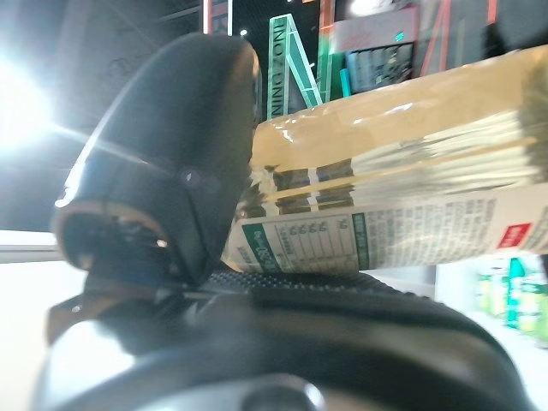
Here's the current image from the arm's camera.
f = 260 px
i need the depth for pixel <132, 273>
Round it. Around 5 cm.
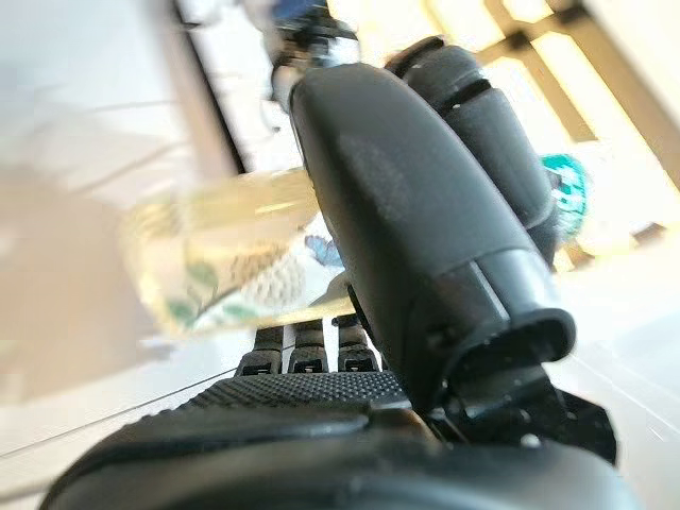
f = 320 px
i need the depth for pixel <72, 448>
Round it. Around 42 cm.
